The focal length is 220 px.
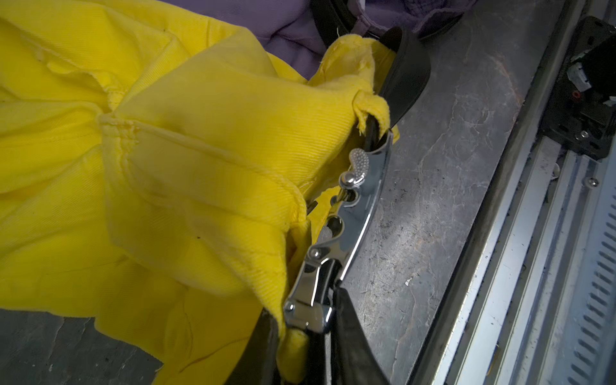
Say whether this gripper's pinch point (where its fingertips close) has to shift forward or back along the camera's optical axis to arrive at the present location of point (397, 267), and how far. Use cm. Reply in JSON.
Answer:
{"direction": "forward", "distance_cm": 11.7}

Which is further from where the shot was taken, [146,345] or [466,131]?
[466,131]

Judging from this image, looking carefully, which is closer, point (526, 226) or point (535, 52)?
point (526, 226)

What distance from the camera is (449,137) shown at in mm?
249

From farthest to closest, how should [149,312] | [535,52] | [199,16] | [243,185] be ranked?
[535,52], [199,16], [149,312], [243,185]

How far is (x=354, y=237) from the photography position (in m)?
0.08

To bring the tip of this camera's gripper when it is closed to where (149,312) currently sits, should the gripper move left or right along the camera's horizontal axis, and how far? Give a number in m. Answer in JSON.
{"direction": "left", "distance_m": 0.111}

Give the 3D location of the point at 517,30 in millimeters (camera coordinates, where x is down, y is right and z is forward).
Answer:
(-199, 292, 298)

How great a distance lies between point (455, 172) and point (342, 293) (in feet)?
0.76

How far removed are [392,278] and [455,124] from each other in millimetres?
183

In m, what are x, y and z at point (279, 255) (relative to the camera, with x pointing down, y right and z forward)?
(0.024, -0.010, 0.078)

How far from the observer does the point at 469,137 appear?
0.25m

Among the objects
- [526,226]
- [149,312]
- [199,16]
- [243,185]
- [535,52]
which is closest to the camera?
[243,185]

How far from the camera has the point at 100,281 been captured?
15.8 centimetres

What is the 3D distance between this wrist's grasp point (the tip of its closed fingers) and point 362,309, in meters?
0.13

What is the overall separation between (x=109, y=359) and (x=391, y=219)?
28.0cm

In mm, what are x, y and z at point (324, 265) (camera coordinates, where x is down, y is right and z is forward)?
(26, 6, 73)

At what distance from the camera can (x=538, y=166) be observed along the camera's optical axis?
9.67 inches

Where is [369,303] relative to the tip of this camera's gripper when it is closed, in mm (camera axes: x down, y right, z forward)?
(55, 58, 107)

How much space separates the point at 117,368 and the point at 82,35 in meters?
0.26

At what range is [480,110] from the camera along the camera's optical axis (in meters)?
0.26

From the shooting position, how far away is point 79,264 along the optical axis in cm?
16.1

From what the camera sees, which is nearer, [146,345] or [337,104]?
[337,104]

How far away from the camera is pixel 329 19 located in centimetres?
22.6

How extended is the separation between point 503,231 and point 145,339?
1.092 ft

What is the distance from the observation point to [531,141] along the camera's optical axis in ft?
0.82

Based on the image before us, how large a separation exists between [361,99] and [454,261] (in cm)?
20.7
